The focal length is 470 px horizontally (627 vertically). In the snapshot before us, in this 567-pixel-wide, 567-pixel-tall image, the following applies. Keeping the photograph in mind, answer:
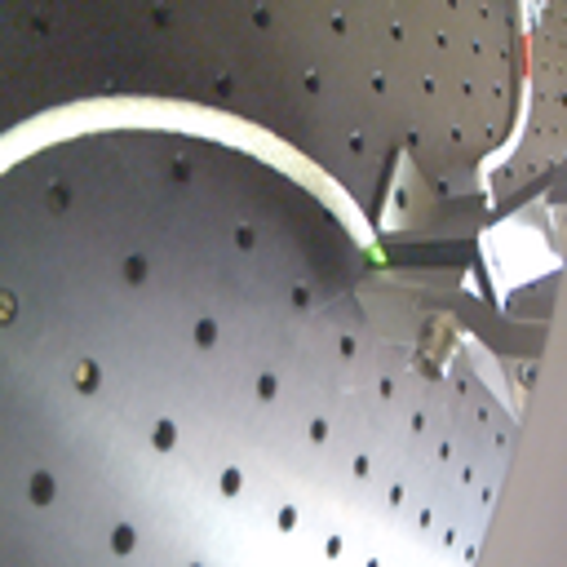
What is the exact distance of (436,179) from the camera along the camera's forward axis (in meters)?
0.19

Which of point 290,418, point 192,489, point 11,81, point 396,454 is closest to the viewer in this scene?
point 11,81

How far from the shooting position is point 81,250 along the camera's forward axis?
108 millimetres

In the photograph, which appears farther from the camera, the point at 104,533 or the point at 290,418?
the point at 290,418

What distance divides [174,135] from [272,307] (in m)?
0.05

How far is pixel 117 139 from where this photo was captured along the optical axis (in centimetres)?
11.4

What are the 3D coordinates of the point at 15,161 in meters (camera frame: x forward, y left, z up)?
(0.097, 0.061, 0.022)

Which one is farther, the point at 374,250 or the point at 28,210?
the point at 374,250

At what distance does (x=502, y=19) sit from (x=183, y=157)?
215 mm

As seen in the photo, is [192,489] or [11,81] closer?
[11,81]

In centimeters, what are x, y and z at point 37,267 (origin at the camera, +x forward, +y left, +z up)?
(10.2, 5.7, 0.3)

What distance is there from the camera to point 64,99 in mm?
106

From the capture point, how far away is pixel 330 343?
155 mm

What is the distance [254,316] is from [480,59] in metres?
0.17

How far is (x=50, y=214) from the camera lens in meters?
0.10

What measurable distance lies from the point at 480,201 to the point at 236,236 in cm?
9.9

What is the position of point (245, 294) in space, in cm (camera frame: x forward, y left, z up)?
(13.6, 1.0, -0.2)

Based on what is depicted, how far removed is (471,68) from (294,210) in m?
0.13

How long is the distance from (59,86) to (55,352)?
0.161 ft

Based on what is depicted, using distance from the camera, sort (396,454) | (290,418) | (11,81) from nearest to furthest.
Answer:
(11,81)
(290,418)
(396,454)

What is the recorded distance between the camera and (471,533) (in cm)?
20.8

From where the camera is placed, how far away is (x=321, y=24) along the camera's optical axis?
157 mm

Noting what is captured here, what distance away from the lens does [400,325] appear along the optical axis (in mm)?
136
